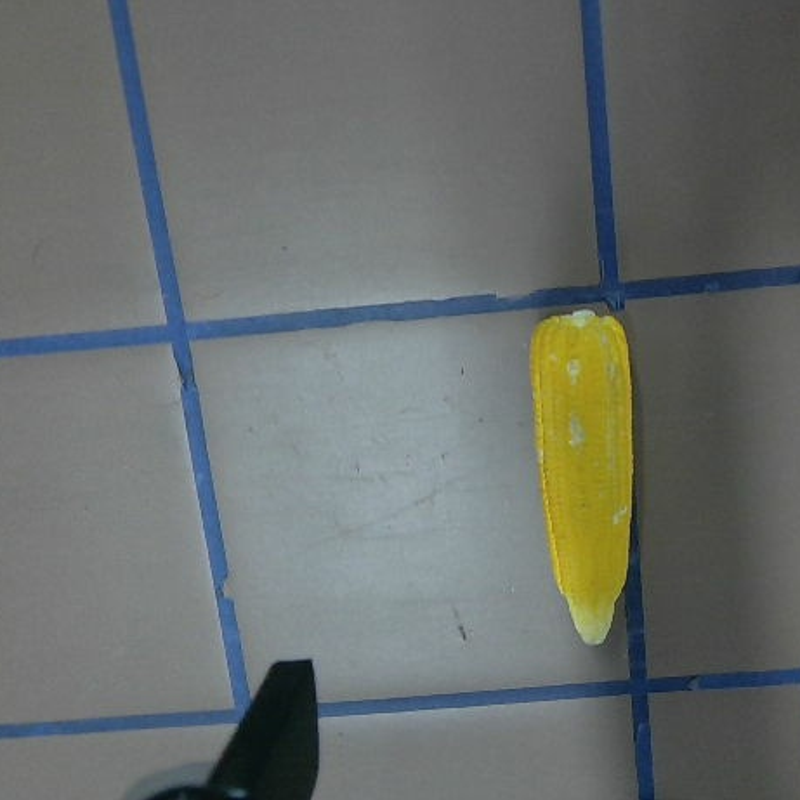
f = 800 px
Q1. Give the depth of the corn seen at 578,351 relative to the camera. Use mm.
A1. 389

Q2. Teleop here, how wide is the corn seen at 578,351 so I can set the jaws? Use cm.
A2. 4.5

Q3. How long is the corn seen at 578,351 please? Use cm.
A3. 18.0

